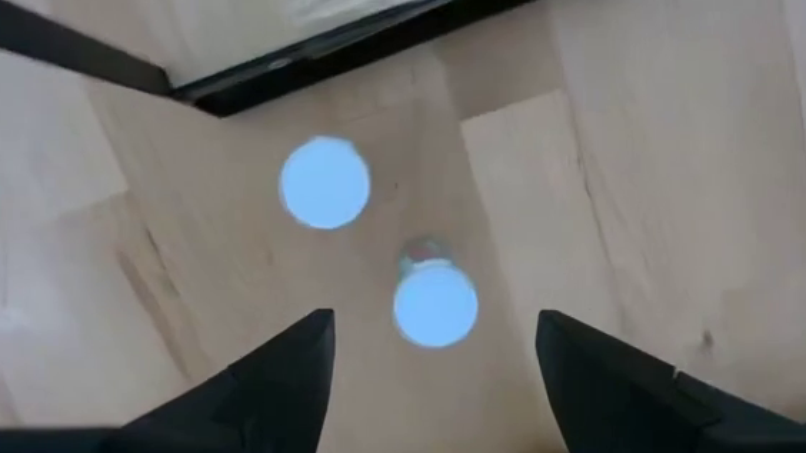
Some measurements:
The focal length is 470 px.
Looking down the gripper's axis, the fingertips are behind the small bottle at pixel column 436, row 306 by 1.2in.
